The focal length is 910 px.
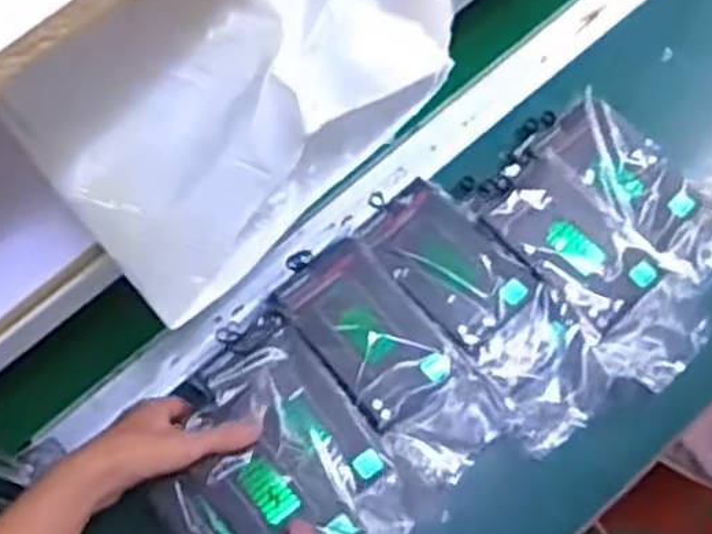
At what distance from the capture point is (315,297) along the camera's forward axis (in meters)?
0.691

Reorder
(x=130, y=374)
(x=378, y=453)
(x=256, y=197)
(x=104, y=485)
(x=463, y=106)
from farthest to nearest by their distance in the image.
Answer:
(x=463, y=106) > (x=130, y=374) > (x=378, y=453) > (x=104, y=485) > (x=256, y=197)

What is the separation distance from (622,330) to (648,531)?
868 mm

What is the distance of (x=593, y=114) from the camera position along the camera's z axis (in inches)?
31.68

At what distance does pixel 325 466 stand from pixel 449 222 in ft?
0.735

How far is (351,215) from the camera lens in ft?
2.595

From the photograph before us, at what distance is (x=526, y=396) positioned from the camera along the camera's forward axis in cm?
72.3

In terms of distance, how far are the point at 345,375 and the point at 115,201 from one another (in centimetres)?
25.4

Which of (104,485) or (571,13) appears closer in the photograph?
(104,485)

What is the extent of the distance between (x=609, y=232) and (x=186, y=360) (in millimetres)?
355

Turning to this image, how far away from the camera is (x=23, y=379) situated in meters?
0.723

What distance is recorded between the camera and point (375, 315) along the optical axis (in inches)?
27.17

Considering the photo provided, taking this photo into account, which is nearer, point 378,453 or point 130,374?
point 378,453

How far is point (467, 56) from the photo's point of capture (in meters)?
0.853

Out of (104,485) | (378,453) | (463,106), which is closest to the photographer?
(104,485)

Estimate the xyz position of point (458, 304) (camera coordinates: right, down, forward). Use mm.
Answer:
(78, 30, 716)

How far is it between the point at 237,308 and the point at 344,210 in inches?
4.98

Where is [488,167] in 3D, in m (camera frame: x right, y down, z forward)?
(0.113, -0.086, 0.816)

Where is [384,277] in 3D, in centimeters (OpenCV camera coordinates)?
(2.0, 0.8, 70.8)

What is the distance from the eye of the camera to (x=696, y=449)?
97.5cm

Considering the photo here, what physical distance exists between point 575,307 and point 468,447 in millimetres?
136

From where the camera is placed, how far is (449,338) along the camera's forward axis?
697 mm

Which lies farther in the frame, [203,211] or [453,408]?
[453,408]
